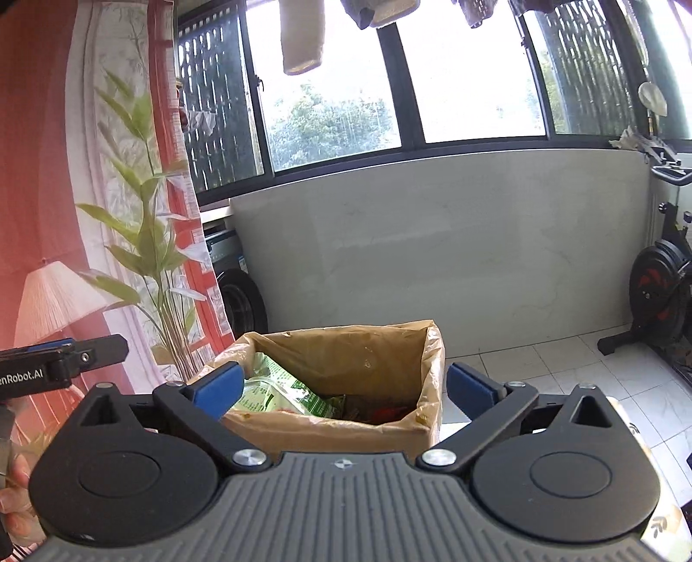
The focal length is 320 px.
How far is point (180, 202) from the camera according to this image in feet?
2.46

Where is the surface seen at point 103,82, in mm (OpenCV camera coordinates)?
(-557, -472, 469)

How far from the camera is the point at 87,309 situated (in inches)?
18.85

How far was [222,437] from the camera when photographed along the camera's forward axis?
6.3 cm

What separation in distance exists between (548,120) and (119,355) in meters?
1.80

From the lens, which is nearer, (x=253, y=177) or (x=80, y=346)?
(x=80, y=346)

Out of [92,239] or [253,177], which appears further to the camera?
[253,177]

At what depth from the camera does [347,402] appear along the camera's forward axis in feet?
1.55

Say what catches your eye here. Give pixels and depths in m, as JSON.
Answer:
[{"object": "tiled floor", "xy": [606, 381], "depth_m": 1.036}, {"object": "box", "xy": [342, 426], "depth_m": 0.266}, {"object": "green snack packet", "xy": [286, 396], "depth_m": 0.394}]

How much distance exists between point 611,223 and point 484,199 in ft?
2.43

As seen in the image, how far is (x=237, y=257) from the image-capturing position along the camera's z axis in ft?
4.76

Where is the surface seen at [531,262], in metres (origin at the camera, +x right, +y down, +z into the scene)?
(0.882, -0.116, 1.346)

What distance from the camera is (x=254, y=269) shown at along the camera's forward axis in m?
1.57

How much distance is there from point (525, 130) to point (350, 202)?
0.97 metres

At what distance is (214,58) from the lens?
143.2 centimetres

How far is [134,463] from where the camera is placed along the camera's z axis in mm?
47

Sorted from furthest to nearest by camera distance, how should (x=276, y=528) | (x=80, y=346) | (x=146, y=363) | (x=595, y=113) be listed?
(x=595, y=113), (x=146, y=363), (x=80, y=346), (x=276, y=528)

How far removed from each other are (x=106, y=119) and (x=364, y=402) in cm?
78.6
